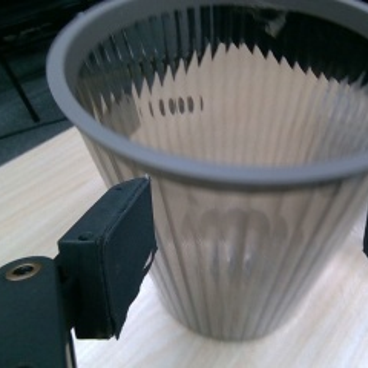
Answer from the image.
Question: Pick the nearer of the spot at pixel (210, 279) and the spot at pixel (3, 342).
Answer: The spot at pixel (3, 342)

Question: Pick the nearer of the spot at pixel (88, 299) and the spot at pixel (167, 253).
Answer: The spot at pixel (88, 299)

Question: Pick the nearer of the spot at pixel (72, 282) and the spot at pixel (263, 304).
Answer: The spot at pixel (72, 282)

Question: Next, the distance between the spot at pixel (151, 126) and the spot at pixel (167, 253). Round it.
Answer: 11 centimetres

